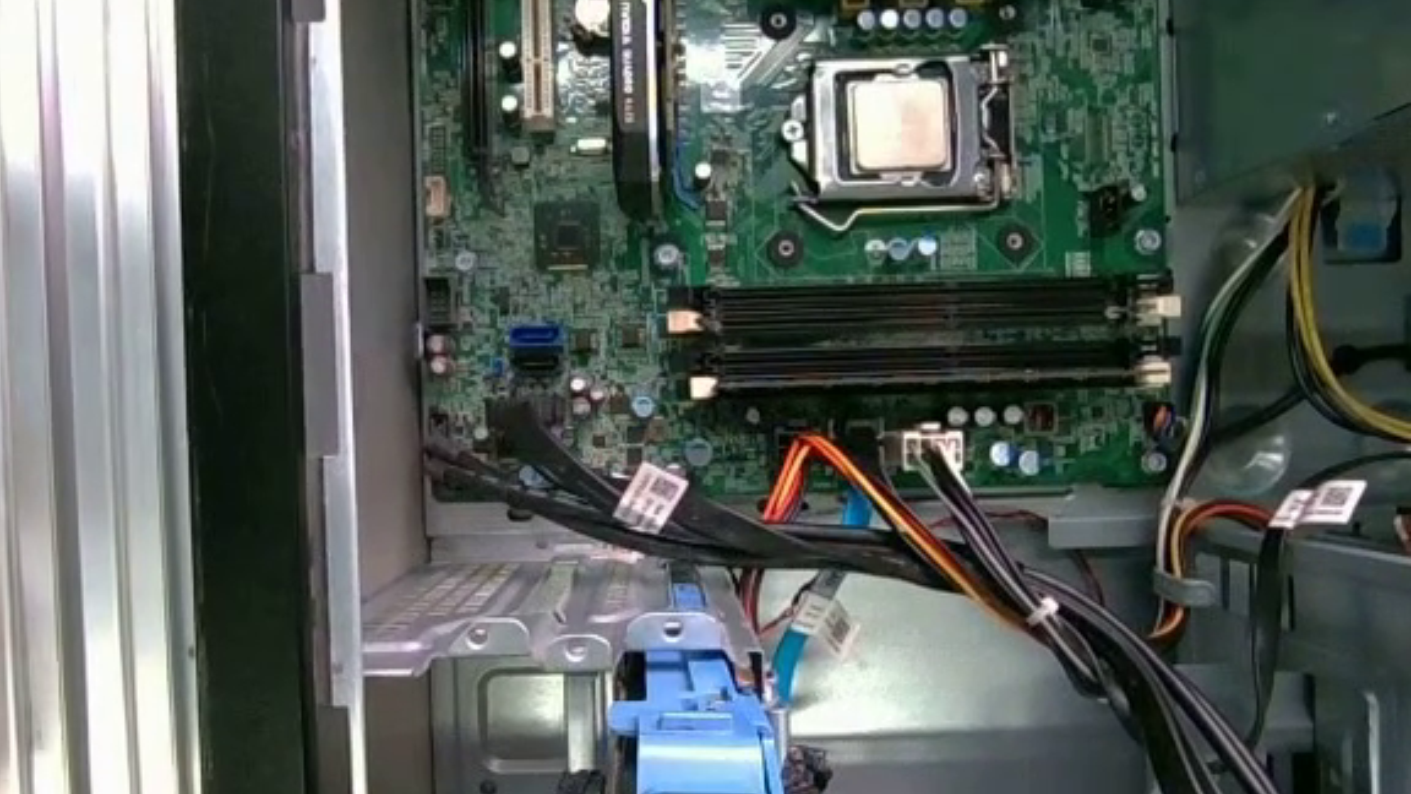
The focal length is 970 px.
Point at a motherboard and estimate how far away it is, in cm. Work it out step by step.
Position in the image: (792, 145)
Edge pixels: (420, 169), (1162, 169)
Apparent size = 1162 - 420 = 742 px
Physical size ~ 24.3 cm
Distance from the camera = focal length * physical size / apparent size = 970 * 24.3 / 742 = 31.8 cm
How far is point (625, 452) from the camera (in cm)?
31.6
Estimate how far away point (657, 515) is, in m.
0.25
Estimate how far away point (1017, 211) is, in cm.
31.4
